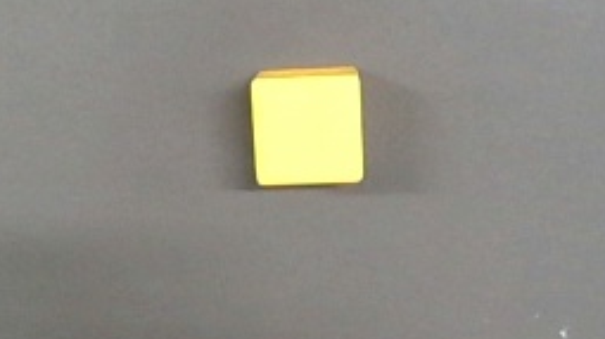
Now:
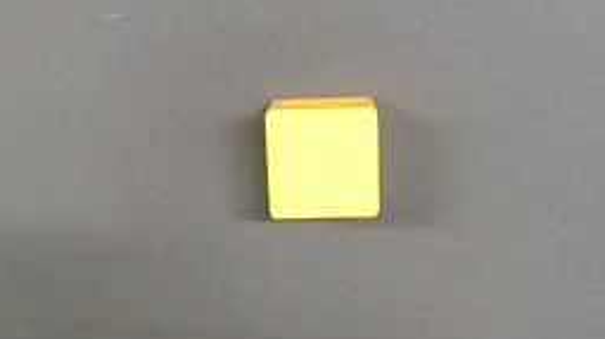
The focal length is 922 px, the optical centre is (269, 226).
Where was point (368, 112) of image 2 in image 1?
[352, 80]
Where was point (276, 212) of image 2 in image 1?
[262, 179]
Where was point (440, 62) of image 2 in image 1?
[422, 32]
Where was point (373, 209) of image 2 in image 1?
[357, 175]
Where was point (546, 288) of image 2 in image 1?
[530, 253]
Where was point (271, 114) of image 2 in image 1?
[257, 83]
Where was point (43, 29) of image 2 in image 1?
[34, 5]
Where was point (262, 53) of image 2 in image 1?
[248, 25]
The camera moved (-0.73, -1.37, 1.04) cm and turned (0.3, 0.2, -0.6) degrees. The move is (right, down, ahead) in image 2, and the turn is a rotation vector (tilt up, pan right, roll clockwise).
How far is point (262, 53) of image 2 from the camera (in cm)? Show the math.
In image 1: (248, 25)
Lens distortion: small
With the camera's turn undone = (248, 25) rotated by (-0.3, -0.2, 0.6) degrees = (247, 30)
Parallax in y = 30 − 53 = -23 px
Pixels from centre = 30 − 226 = -196 px
Depth = (focal length × move down − pixels from centre × move ahead) ÷ parallax = (922 × (-1.37) − (-196) × 1.04) ÷ (-23) = (-1263.14 − (-203.84)) ÷ (-23) = -1059.3 ÷ (-23) = 46.1 cm
